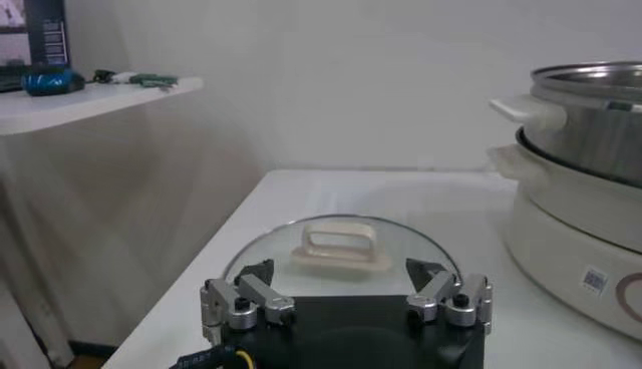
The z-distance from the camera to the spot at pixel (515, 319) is 32.7 centimeters.
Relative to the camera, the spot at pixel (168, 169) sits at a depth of 80.1 centimeters.
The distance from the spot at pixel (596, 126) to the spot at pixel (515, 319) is 19.4 centimeters.
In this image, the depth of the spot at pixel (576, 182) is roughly 29.0 centimeters.
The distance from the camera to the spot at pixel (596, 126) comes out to 26.6 centimeters.
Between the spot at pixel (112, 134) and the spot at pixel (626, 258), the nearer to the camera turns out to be the spot at pixel (626, 258).
